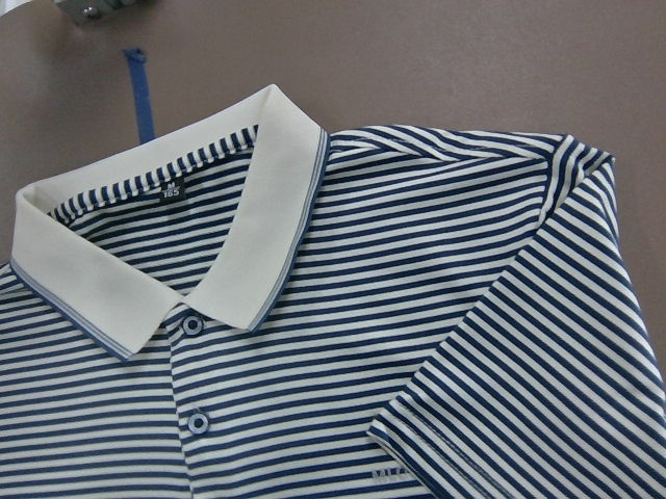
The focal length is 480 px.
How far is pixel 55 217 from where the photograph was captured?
0.897ft

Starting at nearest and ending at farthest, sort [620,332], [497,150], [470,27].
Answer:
[620,332] < [497,150] < [470,27]

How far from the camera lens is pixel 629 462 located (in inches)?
8.00

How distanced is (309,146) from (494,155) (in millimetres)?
94

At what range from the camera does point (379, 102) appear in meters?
0.266

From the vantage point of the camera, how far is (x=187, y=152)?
268 millimetres

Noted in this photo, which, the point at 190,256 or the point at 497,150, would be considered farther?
the point at 190,256

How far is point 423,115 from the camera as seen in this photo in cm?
26.0

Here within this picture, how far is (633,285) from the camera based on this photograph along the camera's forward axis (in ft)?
0.751

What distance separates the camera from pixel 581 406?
0.696 ft

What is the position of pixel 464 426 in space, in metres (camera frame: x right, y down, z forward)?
(0.061, 0.084, 0.225)

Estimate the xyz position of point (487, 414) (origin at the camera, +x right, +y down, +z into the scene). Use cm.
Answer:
(7.1, 7.7, 22.2)

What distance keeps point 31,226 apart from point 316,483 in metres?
0.208

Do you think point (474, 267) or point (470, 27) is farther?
point (470, 27)

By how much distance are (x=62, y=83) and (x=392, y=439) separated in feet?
0.957

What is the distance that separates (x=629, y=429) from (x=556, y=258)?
0.259 ft

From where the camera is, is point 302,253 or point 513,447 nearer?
point 513,447

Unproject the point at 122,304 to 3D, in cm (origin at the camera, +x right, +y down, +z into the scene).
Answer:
(-11.5, 3.1, 26.2)

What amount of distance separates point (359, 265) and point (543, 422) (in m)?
0.112

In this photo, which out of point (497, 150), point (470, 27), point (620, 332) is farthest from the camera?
point (470, 27)

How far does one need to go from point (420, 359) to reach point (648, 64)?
18.7 cm

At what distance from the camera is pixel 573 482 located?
0.210 m

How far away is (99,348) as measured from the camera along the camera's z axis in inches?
10.58
